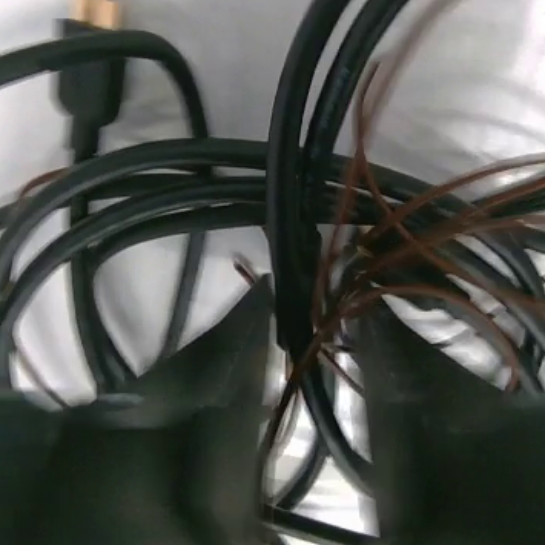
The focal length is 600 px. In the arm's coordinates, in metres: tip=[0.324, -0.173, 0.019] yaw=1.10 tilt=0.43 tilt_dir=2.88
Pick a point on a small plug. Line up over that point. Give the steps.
Small plug: pixel (91, 86)
Where the gripper would land: (297, 294)
Offset right in the image ~ -0.045 m
Offset up in the image ~ 0.050 m
Image right, in the arm's axes = (cos(yaw), sin(yaw)) = (cos(1.10), sin(1.10)) = (0.454, 0.891)
Image up, in the arm's axes = (-sin(yaw), cos(yaw)) = (-0.891, 0.454)
Move = offset right * image right + offset up * image up = -0.045 * (0.454, 0.891) + 0.050 * (-0.891, 0.454) = (-0.065, -0.017) m
Target = tip + move = (0.324, -0.173) + (-0.065, -0.017) = (0.259, -0.190) m
Length of the move = sqrt((-0.065)**2 + (-0.017)**2) = 0.067 m
Lined up before moving (within 0.02 m)? 0.067 >= 0.02, so no
